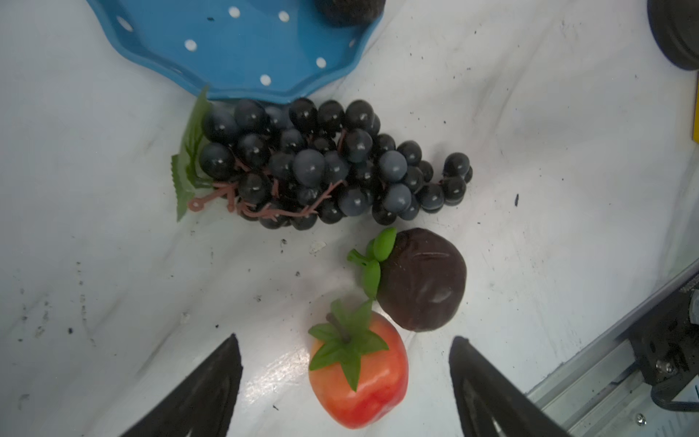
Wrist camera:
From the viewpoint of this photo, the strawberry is 127 millimetres away.
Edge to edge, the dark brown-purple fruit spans 48 millimetres.
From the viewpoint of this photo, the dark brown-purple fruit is 136 millimetres away.
